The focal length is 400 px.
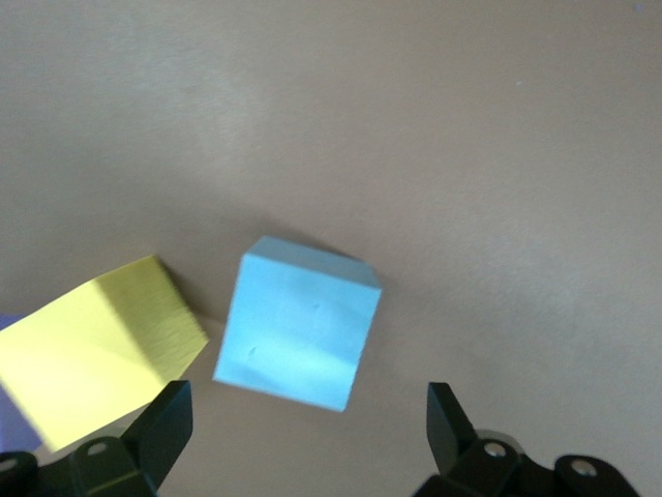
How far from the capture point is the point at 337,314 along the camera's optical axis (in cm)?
17.5

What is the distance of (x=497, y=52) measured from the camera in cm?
21.3

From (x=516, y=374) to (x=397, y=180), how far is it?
0.14 metres

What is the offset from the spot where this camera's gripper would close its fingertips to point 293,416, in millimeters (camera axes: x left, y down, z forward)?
(15, 39, 83)

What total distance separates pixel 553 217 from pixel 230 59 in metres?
0.20

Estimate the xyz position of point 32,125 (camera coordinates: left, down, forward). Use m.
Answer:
(0.163, -0.069, 0.214)

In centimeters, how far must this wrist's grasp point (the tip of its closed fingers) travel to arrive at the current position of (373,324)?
8.4

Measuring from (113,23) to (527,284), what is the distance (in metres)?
0.27

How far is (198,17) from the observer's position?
0.21 m

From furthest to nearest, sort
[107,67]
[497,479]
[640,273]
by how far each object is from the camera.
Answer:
[640,273], [107,67], [497,479]

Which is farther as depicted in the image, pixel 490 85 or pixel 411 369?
pixel 411 369

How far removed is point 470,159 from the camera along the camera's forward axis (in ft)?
0.73

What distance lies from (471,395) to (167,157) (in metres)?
0.23

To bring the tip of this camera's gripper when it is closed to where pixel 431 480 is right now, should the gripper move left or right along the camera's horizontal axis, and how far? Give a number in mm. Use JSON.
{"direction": "right", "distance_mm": 31}

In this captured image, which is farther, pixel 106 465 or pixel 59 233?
pixel 59 233

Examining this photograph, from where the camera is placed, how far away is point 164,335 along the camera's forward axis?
0.20 meters

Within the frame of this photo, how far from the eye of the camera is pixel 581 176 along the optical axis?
0.23 meters

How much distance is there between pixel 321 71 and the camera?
213 millimetres

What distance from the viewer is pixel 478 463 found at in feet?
0.32

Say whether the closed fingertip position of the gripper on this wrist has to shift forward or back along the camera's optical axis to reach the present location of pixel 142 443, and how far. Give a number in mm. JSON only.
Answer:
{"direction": "back", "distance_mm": 49}

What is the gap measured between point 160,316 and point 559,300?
8.88 inches

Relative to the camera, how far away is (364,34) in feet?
0.69

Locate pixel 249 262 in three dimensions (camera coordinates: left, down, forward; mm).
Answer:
(36, 4, 170)

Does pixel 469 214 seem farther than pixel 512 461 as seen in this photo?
Yes

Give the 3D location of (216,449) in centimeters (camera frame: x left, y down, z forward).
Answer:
(7.4, 12.4, 25.1)

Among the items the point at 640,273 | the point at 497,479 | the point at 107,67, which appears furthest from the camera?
the point at 640,273

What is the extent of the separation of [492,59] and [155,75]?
180 millimetres
